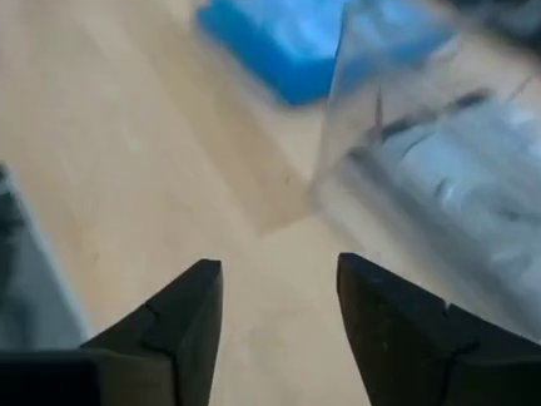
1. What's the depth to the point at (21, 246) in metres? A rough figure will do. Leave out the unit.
0.20
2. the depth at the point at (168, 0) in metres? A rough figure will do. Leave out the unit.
0.39
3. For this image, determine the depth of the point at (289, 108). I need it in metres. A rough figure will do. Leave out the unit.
0.31
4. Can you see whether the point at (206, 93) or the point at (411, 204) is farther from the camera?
point at (206, 93)
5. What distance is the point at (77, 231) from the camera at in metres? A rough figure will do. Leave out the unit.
0.21
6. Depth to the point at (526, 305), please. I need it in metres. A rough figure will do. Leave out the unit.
0.21
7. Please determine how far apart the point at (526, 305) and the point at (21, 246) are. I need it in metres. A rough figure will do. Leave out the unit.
0.26
